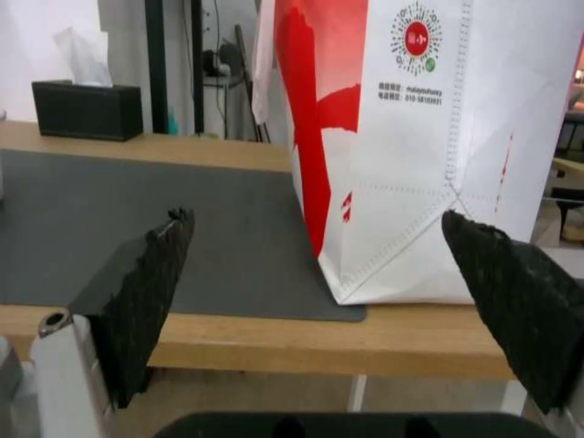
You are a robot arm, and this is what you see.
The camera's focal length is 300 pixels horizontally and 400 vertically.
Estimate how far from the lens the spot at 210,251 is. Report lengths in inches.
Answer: 15.5 inches
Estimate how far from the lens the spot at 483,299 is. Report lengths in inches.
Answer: 4.1 inches
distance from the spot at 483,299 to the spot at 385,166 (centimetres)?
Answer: 18.2 centimetres
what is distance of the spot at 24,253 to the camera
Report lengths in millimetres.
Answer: 353 millimetres
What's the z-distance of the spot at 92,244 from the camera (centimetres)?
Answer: 38.3 centimetres
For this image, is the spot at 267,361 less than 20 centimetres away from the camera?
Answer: no
